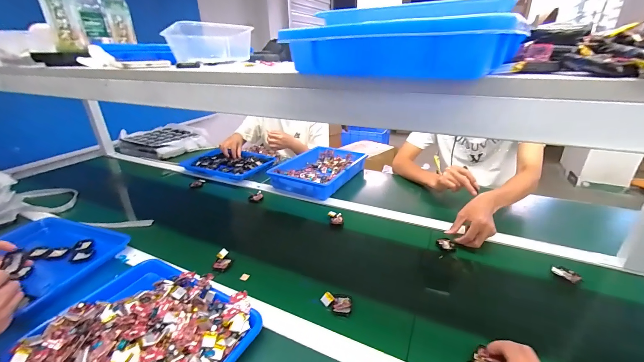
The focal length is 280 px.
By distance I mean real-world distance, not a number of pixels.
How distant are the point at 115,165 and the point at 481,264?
1.525 metres

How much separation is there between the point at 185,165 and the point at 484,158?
113.9 cm

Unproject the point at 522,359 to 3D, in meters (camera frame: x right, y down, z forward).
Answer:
(0.263, 0.234, 0.364)

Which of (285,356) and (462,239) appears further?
(462,239)

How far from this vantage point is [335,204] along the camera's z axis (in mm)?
891

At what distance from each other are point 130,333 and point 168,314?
5.6cm

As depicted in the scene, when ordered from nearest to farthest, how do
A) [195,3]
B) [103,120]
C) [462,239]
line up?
[462,239] → [103,120] → [195,3]

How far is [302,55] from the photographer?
0.296 metres

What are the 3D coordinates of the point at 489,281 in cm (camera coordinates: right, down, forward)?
(41.7, 25.0, 69.1)

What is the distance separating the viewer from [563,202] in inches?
43.22

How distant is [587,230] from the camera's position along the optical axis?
1.029 metres

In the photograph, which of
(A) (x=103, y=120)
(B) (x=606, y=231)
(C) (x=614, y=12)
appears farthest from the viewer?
(A) (x=103, y=120)

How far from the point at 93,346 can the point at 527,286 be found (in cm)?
84.2

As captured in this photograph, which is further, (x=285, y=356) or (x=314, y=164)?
(x=314, y=164)

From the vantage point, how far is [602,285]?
62.4 cm

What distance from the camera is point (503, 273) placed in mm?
676

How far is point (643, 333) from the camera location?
0.573m

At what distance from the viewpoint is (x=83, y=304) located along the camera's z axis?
1.645 feet

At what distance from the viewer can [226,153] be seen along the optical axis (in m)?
1.119

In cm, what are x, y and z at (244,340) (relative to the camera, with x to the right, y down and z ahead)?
(-12.1, 24.9, 43.5)

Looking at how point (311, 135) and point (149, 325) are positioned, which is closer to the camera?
point (149, 325)

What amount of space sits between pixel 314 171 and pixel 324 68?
30.12 inches

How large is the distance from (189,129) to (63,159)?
86.7cm
